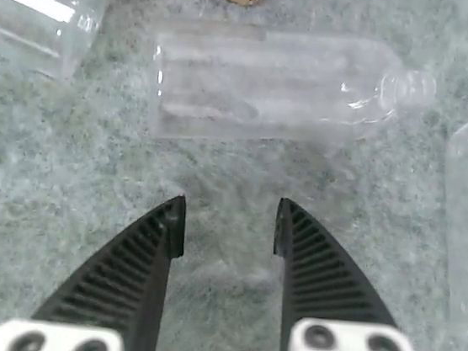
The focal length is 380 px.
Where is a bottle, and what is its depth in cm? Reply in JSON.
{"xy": [230, 82], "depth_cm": 16.2}
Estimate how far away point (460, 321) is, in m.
0.173
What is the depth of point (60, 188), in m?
0.139
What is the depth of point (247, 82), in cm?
16.3
